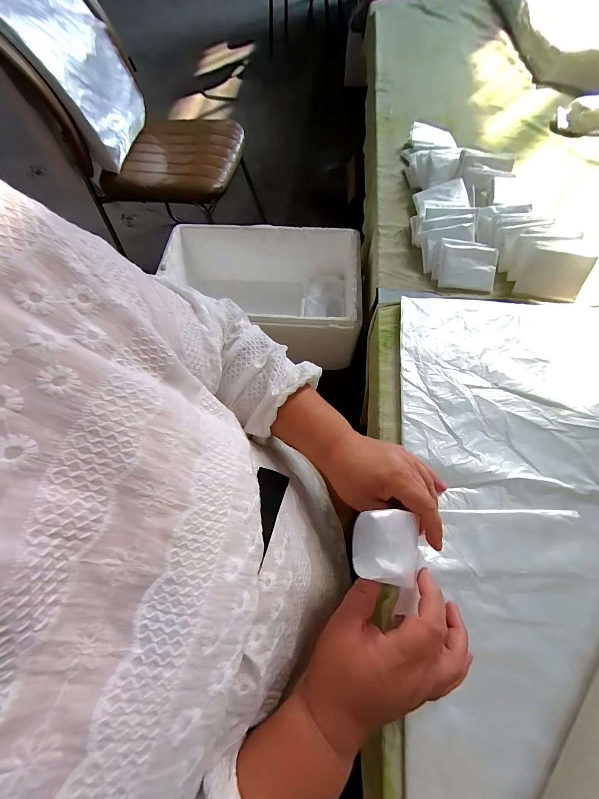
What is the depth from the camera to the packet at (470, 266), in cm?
47.6
